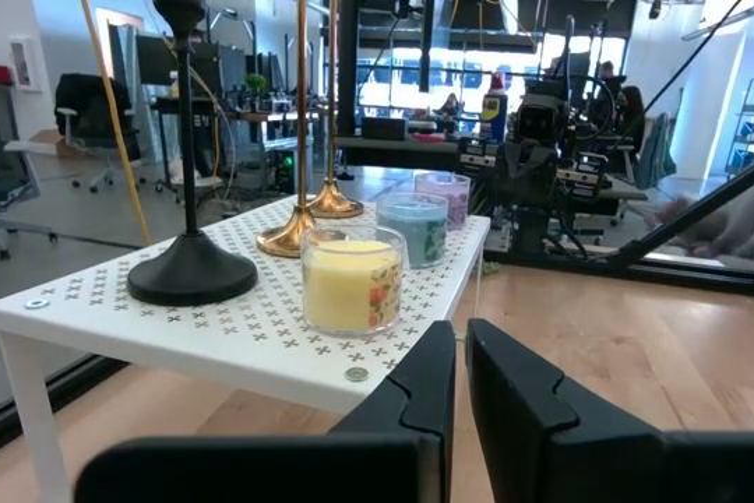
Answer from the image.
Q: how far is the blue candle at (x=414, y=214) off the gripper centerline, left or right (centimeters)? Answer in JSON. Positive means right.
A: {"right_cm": -1.0}
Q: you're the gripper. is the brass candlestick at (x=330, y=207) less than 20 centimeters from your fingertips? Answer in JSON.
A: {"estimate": false}
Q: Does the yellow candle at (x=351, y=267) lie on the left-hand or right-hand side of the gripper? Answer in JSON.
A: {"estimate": "left"}
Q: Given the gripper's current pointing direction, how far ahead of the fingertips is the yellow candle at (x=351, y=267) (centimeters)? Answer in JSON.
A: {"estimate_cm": 9.5}
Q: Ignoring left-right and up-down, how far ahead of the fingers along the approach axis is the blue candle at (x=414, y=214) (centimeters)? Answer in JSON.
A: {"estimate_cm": 19.4}
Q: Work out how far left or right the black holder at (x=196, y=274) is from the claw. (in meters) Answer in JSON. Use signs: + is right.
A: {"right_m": -0.126}
